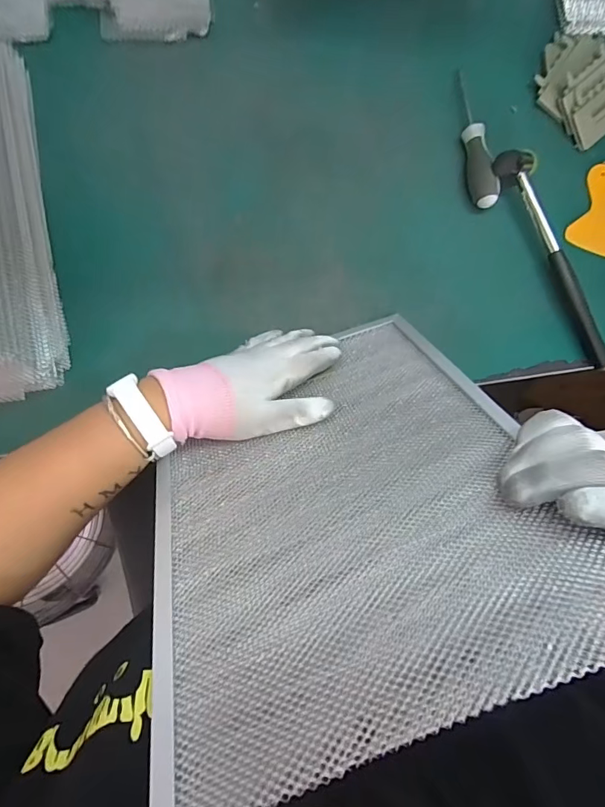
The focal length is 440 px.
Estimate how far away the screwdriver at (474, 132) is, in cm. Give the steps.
Opposite edges: (458, 73), (491, 208)
Real span parallel to the image plane ≈ 14.7 cm
Apparent span = √((491 − 458)² + (208 − 73)²) = 139 px
Distance from the camera = focal length × real span ÷ apparent span = 440 × 14.7 ÷ 139 = 46.5 cm
